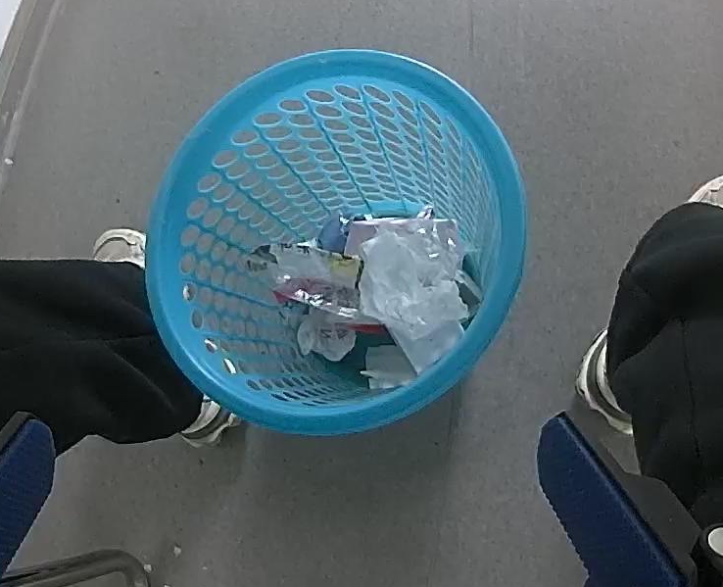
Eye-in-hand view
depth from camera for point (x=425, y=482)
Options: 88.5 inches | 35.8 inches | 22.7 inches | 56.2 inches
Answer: 22.7 inches
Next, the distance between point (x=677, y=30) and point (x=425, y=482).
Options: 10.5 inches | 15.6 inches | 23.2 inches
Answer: 23.2 inches
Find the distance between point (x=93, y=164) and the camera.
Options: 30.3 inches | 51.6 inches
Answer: 30.3 inches
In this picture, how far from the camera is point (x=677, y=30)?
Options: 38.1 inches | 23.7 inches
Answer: 23.7 inches
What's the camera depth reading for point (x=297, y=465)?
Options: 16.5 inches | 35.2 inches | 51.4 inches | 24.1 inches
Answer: 24.1 inches
